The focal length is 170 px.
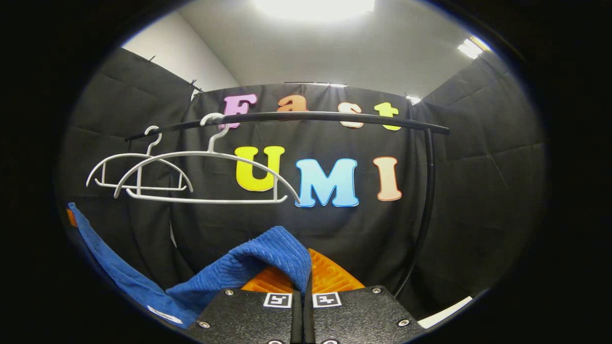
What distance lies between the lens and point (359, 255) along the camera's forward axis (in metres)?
0.794

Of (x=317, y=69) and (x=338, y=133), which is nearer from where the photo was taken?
(x=338, y=133)

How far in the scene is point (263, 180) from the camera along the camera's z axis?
0.907 meters

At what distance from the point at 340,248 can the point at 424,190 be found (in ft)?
2.077

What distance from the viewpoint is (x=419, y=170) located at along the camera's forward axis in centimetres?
85.9

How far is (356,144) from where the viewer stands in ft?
3.153

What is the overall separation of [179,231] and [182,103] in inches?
44.21

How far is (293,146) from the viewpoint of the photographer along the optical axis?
976 mm

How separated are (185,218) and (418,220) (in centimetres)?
143.1

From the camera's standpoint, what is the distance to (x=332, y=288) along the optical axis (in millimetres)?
75

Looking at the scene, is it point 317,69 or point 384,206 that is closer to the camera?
point 384,206

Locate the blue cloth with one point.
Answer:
[129, 283]

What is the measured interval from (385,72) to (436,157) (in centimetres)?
216.0

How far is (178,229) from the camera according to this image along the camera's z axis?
74.4cm

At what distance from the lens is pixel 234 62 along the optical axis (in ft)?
5.989

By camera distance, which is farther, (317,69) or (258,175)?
(317,69)

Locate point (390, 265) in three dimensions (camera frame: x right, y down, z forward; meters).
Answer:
(0.547, 0.676, 0.773)

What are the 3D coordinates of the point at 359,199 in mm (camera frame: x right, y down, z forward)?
(303, 177, 875)
